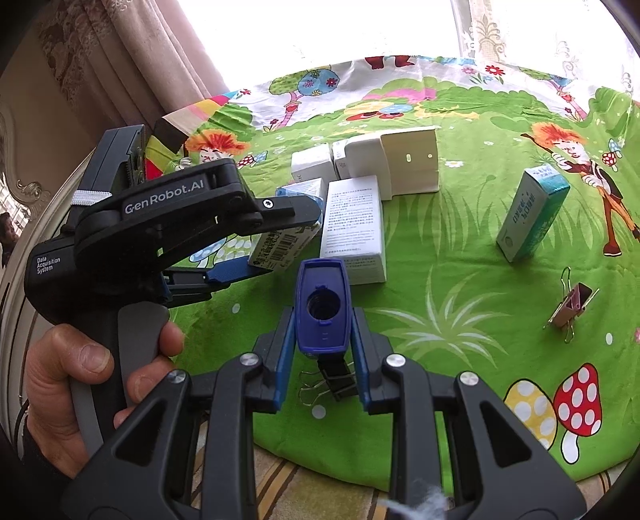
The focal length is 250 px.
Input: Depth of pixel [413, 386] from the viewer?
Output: 6.2cm
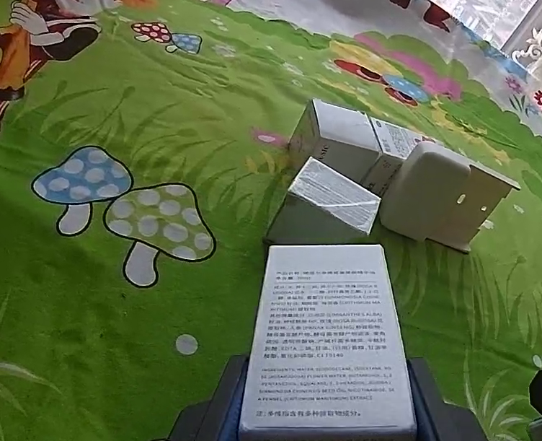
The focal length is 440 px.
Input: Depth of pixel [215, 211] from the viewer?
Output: 24.0cm
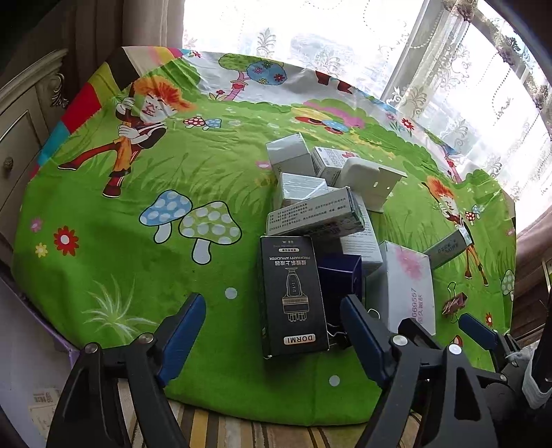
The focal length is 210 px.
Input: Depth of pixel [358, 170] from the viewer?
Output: 19.5cm
